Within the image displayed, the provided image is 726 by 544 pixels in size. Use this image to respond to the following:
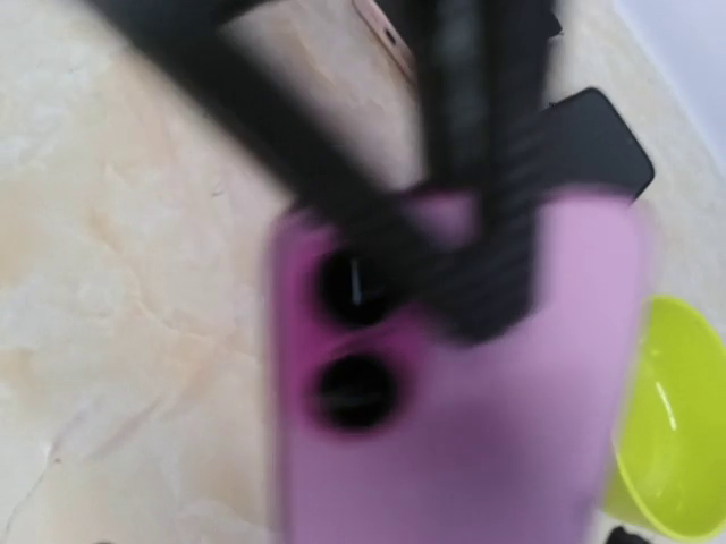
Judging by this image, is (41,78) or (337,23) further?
(337,23)

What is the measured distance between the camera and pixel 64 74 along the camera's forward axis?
209 mm

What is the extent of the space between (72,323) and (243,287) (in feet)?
0.21

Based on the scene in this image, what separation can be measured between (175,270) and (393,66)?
0.16 meters

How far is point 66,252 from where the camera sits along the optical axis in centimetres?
18.9

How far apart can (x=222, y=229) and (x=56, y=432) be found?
3.76 inches

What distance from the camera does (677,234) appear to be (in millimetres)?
372

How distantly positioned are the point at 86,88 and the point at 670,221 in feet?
1.20

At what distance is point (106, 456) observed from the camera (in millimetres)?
174

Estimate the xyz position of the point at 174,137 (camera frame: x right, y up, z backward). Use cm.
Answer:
(-7.3, 5.4, -22.3)

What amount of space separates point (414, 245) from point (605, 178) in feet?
0.97

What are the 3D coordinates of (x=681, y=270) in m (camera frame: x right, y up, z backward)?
(0.218, 0.001, -0.360)

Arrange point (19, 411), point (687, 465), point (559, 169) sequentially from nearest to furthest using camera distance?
1. point (19, 411)
2. point (687, 465)
3. point (559, 169)

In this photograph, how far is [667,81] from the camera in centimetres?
47.8

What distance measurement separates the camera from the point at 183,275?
20.7 cm

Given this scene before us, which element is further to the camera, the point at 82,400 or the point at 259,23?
the point at 259,23

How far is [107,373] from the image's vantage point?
183mm

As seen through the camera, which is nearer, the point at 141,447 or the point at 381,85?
the point at 141,447

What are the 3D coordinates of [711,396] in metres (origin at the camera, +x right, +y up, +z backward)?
(0.182, -0.064, -0.266)

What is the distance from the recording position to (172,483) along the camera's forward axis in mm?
181

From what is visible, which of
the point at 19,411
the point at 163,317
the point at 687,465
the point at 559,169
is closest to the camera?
the point at 19,411

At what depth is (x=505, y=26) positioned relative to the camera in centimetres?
6.9

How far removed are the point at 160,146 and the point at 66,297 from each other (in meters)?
0.07
